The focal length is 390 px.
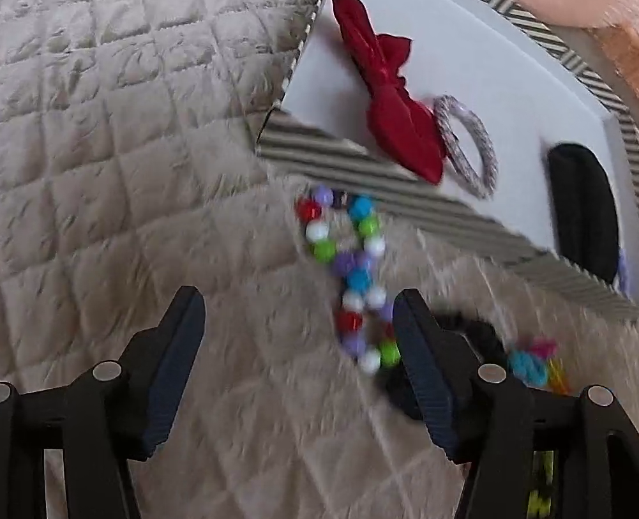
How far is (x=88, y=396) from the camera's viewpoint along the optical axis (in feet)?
0.221

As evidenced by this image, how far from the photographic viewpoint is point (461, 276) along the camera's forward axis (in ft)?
0.646

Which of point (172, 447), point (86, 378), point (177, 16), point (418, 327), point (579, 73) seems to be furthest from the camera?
point (579, 73)

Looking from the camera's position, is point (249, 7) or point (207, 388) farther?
point (249, 7)

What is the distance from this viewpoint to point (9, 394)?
0.201ft

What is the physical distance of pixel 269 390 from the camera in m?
0.145

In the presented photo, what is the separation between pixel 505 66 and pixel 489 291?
0.194m

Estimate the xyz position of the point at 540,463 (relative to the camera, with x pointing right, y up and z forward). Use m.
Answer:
(0.123, -0.118, 0.174)

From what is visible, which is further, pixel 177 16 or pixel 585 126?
pixel 585 126

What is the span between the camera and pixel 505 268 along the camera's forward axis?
21.0 cm

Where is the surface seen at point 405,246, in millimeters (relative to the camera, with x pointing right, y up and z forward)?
(42, 6, 188)

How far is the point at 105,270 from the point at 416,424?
0.476ft

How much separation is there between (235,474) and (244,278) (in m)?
0.078

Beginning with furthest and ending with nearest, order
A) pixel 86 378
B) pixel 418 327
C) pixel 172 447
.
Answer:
1. pixel 172 447
2. pixel 418 327
3. pixel 86 378

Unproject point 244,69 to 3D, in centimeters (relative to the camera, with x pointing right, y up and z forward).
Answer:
(-3.8, 9.5, 18.0)

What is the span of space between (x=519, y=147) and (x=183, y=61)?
0.223 m

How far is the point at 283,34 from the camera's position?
0.644 ft

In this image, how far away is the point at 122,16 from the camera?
161 mm

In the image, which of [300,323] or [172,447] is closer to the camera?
[172,447]

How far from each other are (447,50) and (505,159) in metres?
0.089

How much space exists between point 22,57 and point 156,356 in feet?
0.551

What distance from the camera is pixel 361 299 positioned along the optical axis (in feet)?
0.526

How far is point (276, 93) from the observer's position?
7.17 inches
